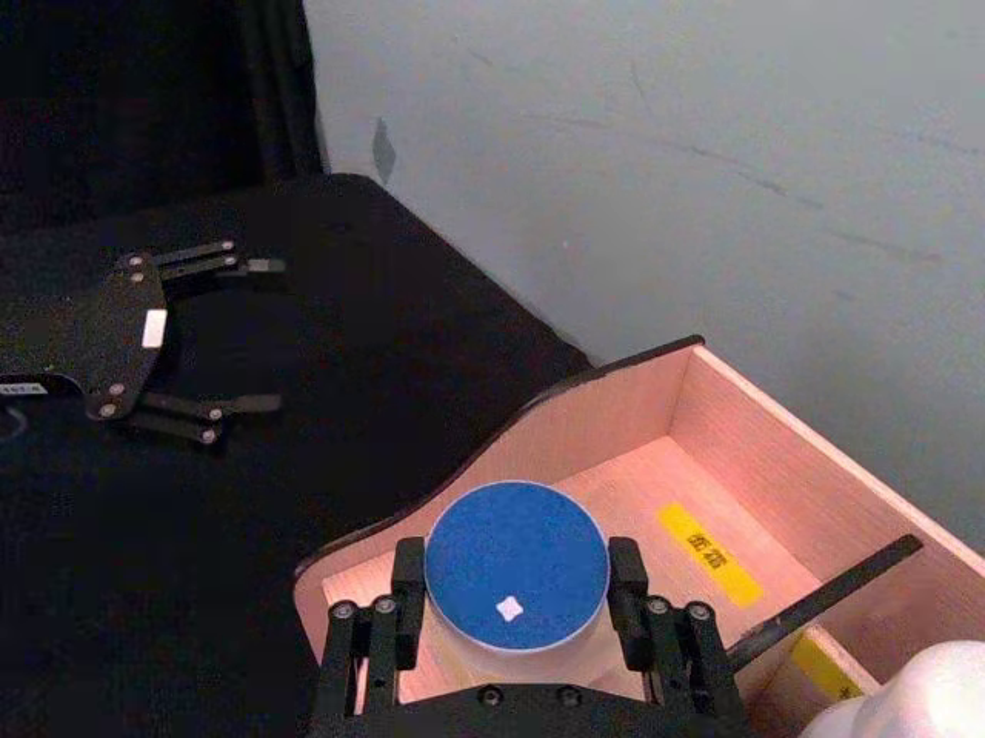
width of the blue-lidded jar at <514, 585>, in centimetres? 4.7
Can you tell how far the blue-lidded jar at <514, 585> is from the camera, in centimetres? 15.1
